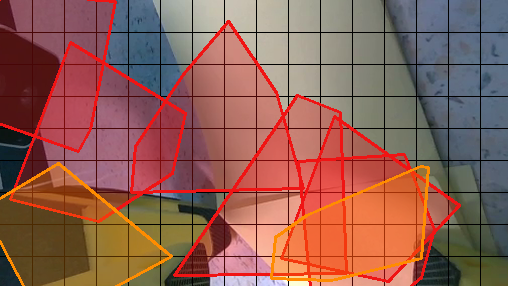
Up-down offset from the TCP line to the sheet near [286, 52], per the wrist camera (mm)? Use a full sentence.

For the arm to point straight at the sheet near [286, 52], its up/down shift in the gripper's own frame is 38mm up.

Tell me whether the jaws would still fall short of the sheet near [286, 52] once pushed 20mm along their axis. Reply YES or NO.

YES

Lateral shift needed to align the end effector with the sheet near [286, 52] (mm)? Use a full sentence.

In the left-right direction, the sheet near [286, 52] is displaced from the claw by 8mm left.

